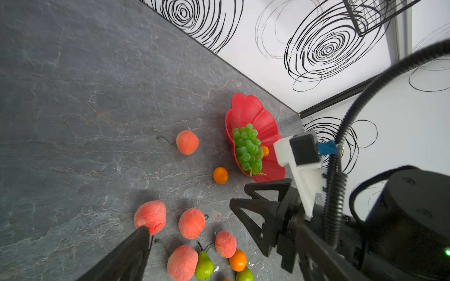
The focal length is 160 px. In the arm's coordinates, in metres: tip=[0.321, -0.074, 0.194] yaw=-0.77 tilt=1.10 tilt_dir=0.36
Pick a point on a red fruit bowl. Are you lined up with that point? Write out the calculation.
Red fruit bowl: at (247, 111)
Spot straight below the gripper: (134, 231)
Error right in the picture: about 0.241 m
Error up in the picture: about 0.296 m
Picture right, in the arm's axes = (cos(yaw), sin(yaw)) = (cos(-0.77), sin(-0.77)) = (0.718, -0.696)
Picture up, in the arm's axes = (-sin(yaw), cos(yaw)) = (0.696, 0.718)
Move = error right * picture right + error up * picture up = 0.241 * (0.718, -0.696) + 0.296 * (0.696, 0.718) = (0.379, 0.045) m
Target = tip + move = (0.321, -0.074) + (0.379, 0.045) = (0.700, -0.029) m
Length of the move = sqrt(0.379^2 + 0.045^2) = 0.382 m
Lined up (within 0.02 m)? 0.382 >= 0.02, so no
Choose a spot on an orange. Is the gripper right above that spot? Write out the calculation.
Orange: at (238, 260)
Spot straight below the gripper: (134, 231)
Error right in the picture: about 0.180 m
Error up in the picture: about -0.048 m
Picture right, in the arm's axes = (cos(yaw), sin(yaw)) = (cos(-0.77), sin(-0.77)) = (0.718, -0.696)
Picture up, in the arm's axes = (-sin(yaw), cos(yaw)) = (0.696, 0.718)
Move = error right * picture right + error up * picture up = 0.180 * (0.718, -0.696) + (-0.048) * (0.696, 0.718) = (0.096, -0.160) m
Target = tip + move = (0.321, -0.074) + (0.096, -0.160) = (0.417, -0.234) m
Length of the move = sqrt(0.096^2 + (-0.160)^2) = 0.187 m
Lined up (within 0.02 m)? 0.187 >= 0.02, so no
